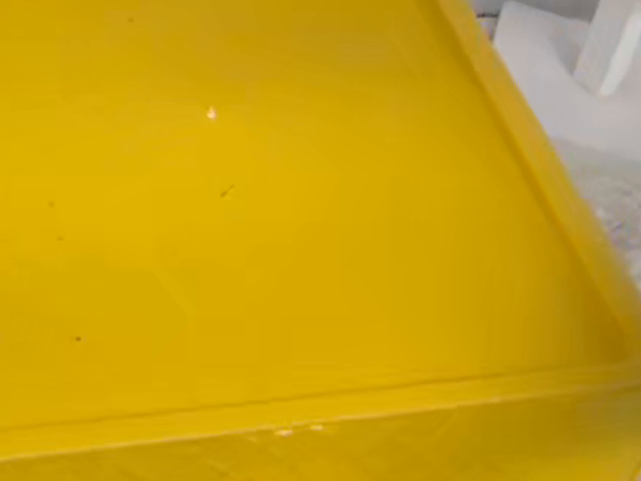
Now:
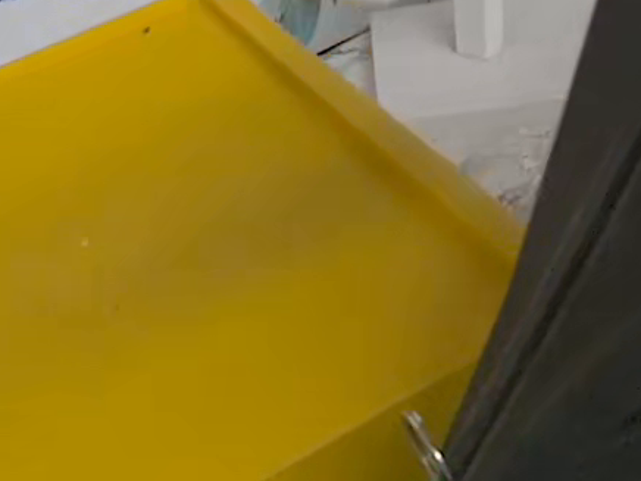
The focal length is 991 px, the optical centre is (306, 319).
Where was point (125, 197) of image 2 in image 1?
[265, 86]
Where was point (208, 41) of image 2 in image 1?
out of view
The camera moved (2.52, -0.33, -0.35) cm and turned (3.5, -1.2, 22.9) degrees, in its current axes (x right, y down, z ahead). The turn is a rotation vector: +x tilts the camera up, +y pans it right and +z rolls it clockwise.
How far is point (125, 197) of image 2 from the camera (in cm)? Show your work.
In image 1: (265, 86)
Lens distortion: small, but non-square pixels can throw off triangulation
Estimated depth ≈ 26.9 cm
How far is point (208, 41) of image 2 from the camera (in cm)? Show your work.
In image 1: out of view, so can't triangulate
Estimated depth ≈ 31.9 cm
